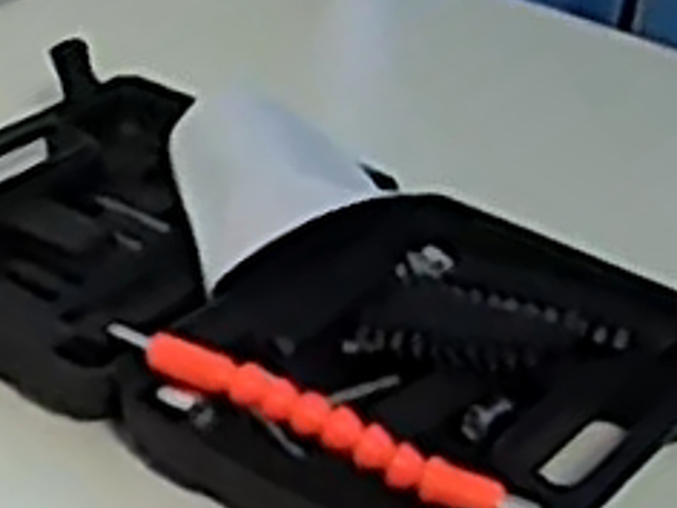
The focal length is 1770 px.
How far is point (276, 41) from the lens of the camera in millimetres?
1238

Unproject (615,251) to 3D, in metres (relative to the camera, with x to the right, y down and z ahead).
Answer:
(0.187, -0.002, 1.218)

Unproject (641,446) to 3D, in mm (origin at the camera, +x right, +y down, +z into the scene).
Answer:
(120, 77, 715)

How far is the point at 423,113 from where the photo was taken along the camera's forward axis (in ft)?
4.095

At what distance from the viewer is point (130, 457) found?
2.223 ft

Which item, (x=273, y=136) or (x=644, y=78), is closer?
(x=273, y=136)

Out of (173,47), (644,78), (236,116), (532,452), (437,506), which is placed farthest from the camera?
(173,47)

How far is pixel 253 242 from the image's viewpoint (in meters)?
0.736

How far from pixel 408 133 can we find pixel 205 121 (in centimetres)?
50.1

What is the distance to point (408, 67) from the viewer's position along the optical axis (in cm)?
122.7

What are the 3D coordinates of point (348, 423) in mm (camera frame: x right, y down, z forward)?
(3, 60, 630)

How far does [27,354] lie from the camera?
67.2 centimetres

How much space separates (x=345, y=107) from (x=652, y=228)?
0.245 metres

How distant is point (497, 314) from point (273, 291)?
0.308 ft

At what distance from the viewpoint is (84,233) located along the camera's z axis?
763mm

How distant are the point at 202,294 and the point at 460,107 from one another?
0.516 m

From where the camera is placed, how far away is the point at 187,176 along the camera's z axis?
0.778 meters

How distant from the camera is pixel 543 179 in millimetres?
1212

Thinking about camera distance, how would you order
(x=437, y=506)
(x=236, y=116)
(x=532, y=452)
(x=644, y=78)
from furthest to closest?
(x=644, y=78) → (x=236, y=116) → (x=532, y=452) → (x=437, y=506)

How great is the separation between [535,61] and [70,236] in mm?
467

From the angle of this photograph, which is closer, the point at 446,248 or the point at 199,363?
the point at 199,363

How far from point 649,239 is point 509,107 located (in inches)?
4.98
